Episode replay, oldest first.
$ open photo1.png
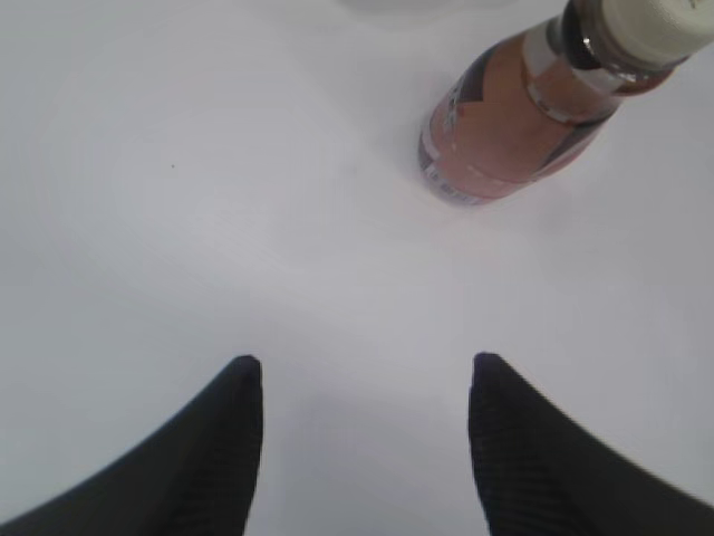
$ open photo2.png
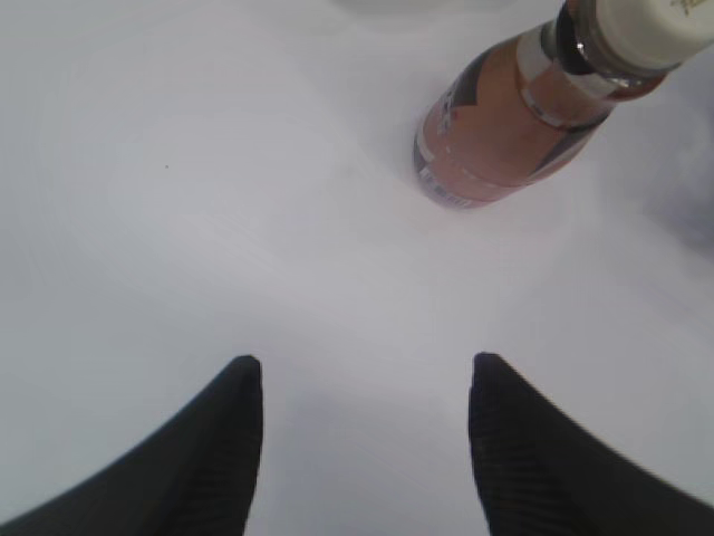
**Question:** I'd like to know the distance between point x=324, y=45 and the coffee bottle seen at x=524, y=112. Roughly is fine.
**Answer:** about 13 cm

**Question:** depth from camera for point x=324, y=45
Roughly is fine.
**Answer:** about 28 cm

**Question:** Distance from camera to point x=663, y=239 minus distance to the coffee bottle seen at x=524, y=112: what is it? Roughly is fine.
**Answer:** about 12 cm

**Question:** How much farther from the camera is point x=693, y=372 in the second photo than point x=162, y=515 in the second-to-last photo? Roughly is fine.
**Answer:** 23 cm

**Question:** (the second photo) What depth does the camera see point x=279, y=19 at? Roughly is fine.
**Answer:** about 28 cm

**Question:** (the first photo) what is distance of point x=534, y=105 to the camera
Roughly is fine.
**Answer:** about 18 cm

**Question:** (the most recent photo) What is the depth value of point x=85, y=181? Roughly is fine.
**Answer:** about 26 cm

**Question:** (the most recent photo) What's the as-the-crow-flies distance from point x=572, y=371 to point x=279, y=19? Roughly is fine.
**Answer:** about 24 cm

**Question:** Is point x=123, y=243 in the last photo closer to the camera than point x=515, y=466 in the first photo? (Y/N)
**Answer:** N

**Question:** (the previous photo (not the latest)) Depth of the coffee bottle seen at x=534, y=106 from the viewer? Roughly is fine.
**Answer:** about 18 cm

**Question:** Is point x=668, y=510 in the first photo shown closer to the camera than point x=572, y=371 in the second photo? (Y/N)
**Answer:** Y

